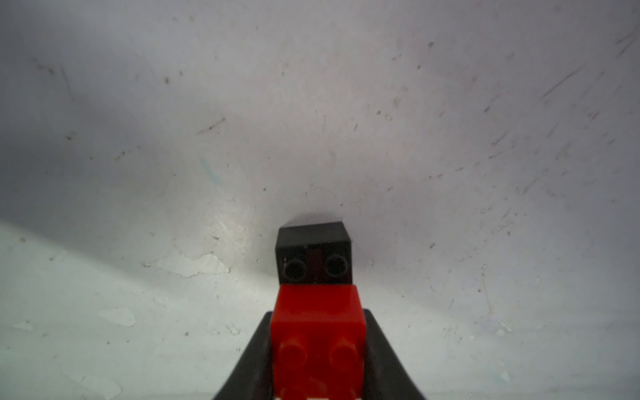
Relative to the camera, the surface at [289, 125] sits at a depth of 0.096 m.
The z-distance from the camera to the surface at [445, 318] is 0.131 m.
Along the camera's viewing axis, the surface at [165, 203] is 0.101 m out.
The distance separating the surface at [359, 272] and the surface at [214, 158] is roughly 0.087 m.
